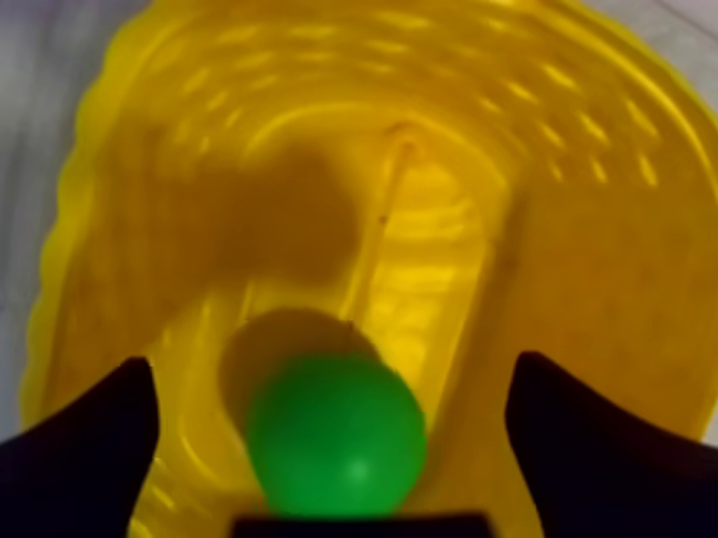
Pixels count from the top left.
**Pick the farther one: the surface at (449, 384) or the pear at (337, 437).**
The surface at (449, 384), I'd say.

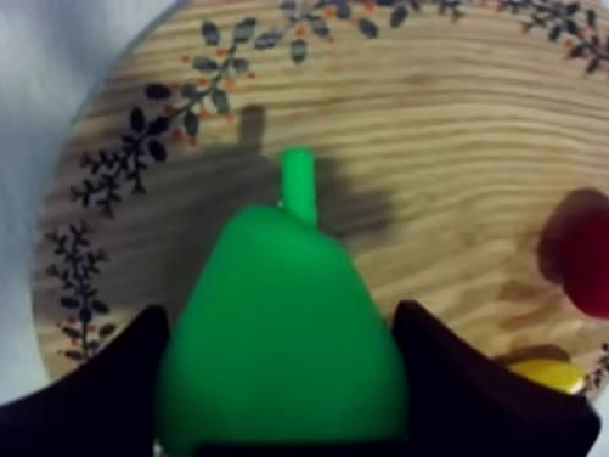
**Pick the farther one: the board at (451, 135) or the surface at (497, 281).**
The surface at (497, 281), I'd say.

